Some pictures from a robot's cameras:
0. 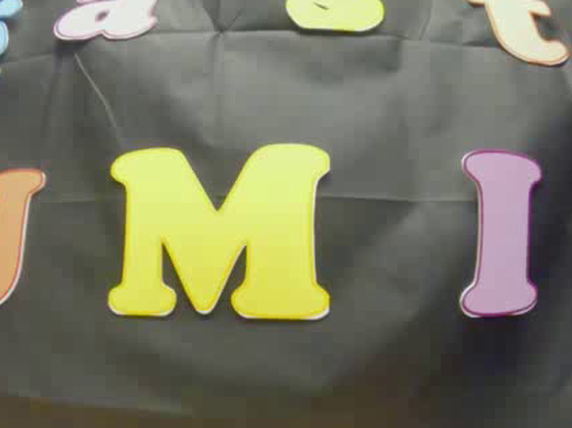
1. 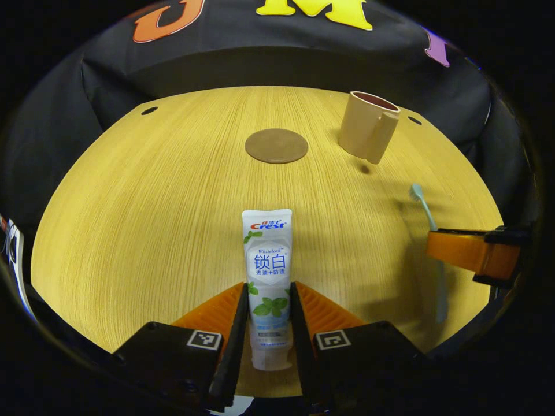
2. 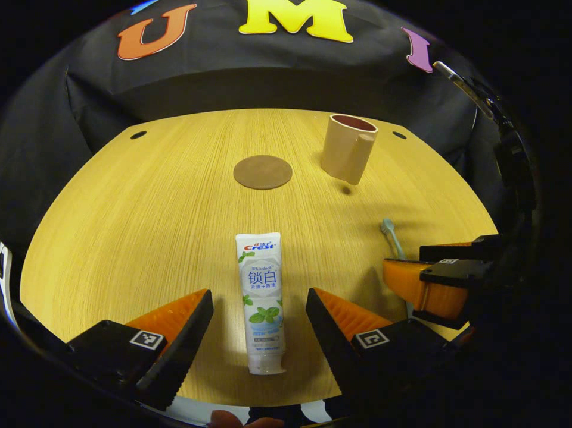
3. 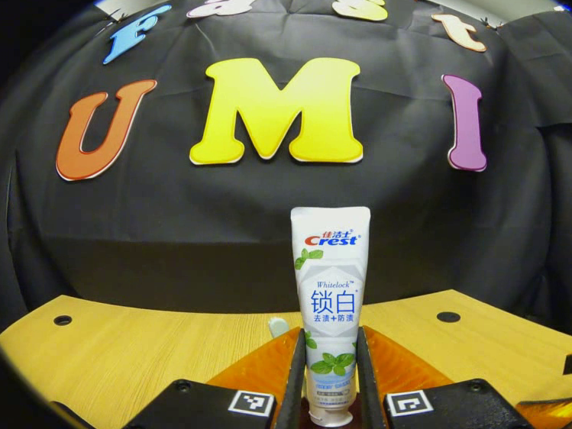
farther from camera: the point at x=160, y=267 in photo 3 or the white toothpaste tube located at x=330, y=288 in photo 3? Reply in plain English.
The point at x=160, y=267 in photo 3 is further.
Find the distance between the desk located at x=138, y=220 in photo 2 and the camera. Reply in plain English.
192 mm.
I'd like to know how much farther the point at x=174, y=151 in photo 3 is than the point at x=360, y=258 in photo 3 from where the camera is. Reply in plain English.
The gap is 338 mm.
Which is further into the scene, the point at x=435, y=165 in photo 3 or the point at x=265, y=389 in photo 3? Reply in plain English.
The point at x=435, y=165 in photo 3.
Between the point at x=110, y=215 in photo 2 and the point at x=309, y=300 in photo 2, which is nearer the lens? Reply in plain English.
The point at x=309, y=300 in photo 2 is closest.
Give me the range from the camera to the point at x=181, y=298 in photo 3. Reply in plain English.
The point at x=181, y=298 in photo 3 sits about 437 mm away.
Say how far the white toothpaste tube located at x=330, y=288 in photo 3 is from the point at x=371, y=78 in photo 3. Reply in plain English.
About 559 mm.
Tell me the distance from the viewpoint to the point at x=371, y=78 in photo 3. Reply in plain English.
Approximately 462 mm.
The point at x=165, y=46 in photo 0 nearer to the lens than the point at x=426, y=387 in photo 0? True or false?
false
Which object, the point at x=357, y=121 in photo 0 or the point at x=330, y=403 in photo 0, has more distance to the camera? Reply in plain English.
The point at x=357, y=121 in photo 0 is further.
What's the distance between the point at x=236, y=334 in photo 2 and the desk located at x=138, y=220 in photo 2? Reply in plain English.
Approximately 195 mm.
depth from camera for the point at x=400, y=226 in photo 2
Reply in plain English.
Maybe 225 mm.
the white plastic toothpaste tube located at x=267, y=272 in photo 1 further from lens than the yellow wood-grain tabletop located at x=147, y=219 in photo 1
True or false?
false
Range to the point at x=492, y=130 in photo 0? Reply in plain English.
Maybe 746 mm.
